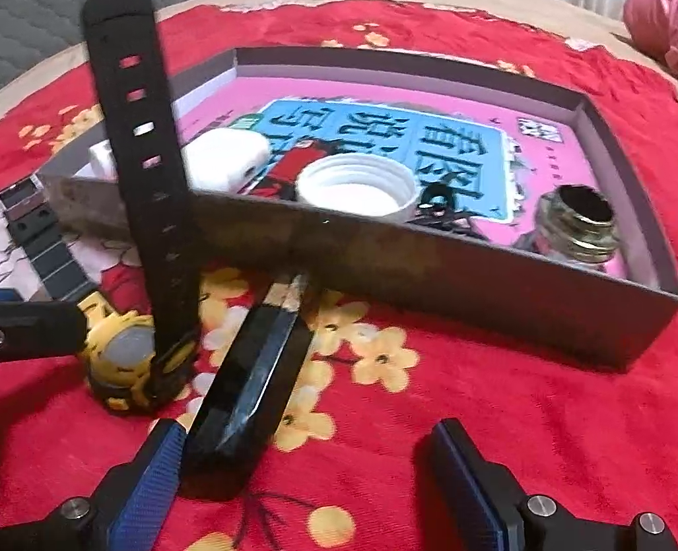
the point at <358, 144> to the point at <185, 478> depth separation: 126 millimetres
the point at <463, 550> camera range: 90 millimetres
farther item, the point at <408, 233> vs the point at <397, 199>: The point at <397, 199>
foreground pick, the point at <193, 92> vs the point at <149, 337>: The point at <149, 337>
